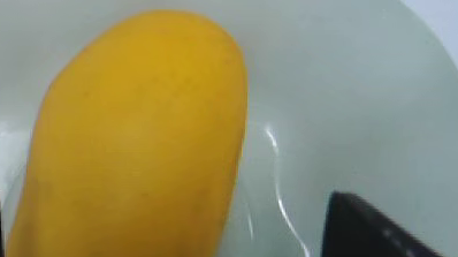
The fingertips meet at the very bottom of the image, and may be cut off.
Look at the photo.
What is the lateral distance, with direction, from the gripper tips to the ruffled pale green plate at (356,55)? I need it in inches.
Right by 2.4 in.
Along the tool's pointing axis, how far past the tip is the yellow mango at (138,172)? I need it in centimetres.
3.7 cm.
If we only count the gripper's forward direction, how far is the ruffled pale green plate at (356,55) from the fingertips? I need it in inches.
2.8 in.
